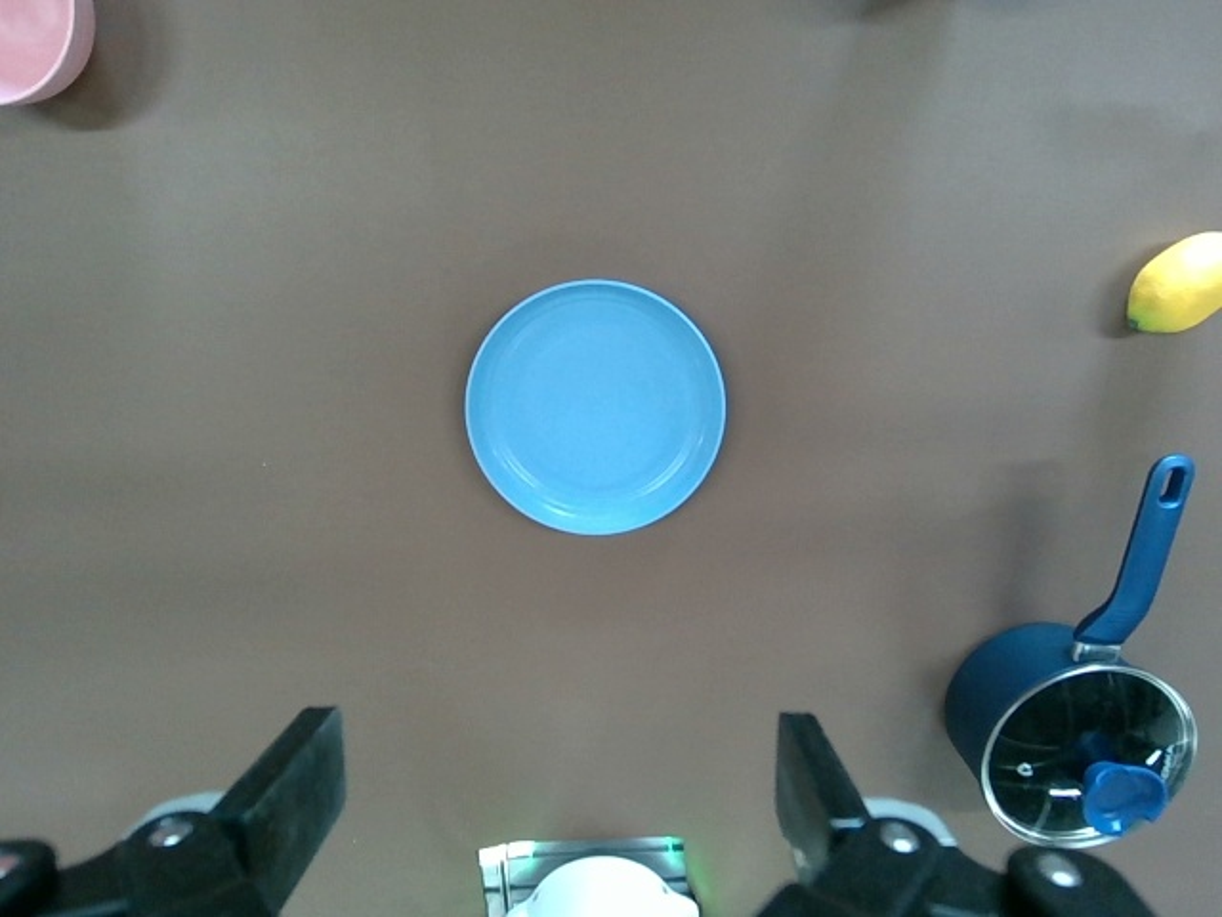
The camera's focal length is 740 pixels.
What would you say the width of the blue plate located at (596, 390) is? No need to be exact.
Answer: It's about 20 centimeters across.
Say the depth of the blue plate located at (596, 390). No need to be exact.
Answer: It's about 58 centimeters away.
